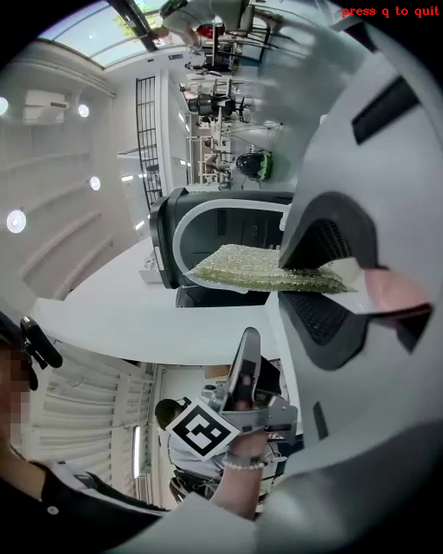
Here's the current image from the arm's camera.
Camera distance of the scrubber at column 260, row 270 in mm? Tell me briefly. Somewhere near 103 mm.
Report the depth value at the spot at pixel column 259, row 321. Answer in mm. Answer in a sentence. I'd say 594 mm.
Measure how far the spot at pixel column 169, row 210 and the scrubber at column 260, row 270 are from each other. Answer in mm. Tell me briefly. 617 mm or so.
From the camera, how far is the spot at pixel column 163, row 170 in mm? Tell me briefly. Somewhere near 4412 mm.
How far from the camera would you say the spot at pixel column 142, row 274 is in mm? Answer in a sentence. The camera is 1994 mm from the spot at pixel column 142, row 274.
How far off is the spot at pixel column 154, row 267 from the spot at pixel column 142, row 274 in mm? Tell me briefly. ~253 mm
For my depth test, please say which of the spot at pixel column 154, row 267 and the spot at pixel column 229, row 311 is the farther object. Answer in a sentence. I'd go with the spot at pixel column 154, row 267.
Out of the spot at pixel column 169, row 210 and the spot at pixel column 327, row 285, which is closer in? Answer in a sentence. That's the spot at pixel column 327, row 285.
